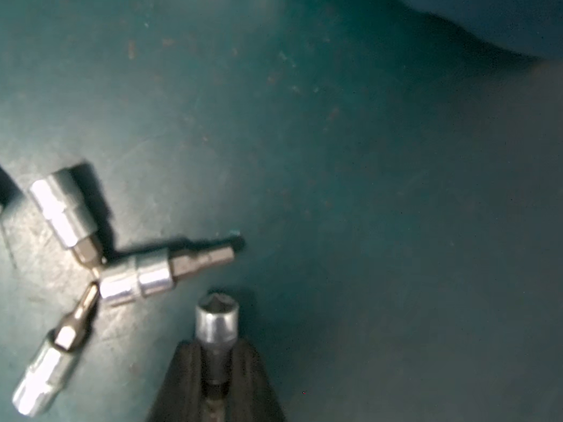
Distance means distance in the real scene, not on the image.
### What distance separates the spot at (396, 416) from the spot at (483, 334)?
32 millimetres

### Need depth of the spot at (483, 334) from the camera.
119 millimetres

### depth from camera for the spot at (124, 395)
104 millimetres

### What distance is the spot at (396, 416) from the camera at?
118 millimetres

